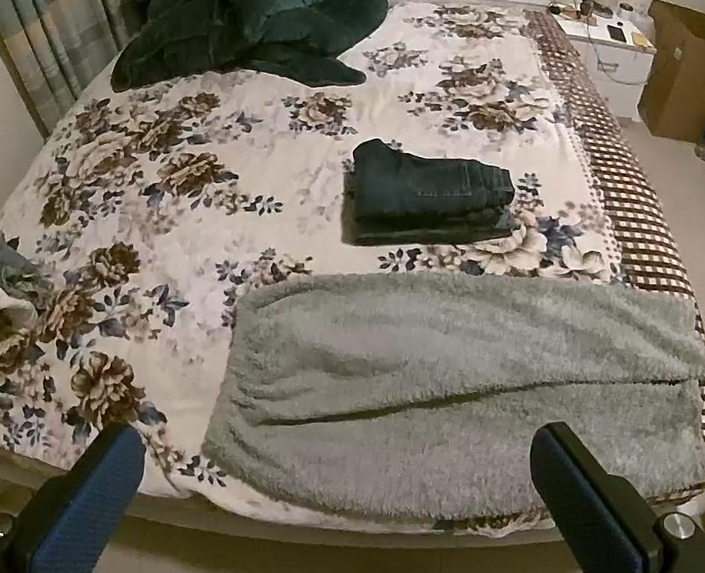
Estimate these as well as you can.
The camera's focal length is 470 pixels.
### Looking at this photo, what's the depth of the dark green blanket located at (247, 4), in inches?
Approximately 55.1 in

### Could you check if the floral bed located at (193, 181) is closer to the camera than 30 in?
No

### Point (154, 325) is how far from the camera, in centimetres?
Approximately 98.8 cm

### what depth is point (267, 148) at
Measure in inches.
Approximately 51.0 in

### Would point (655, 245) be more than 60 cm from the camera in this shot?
Yes

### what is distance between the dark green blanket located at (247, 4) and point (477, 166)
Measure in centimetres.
Approximately 102.1 cm

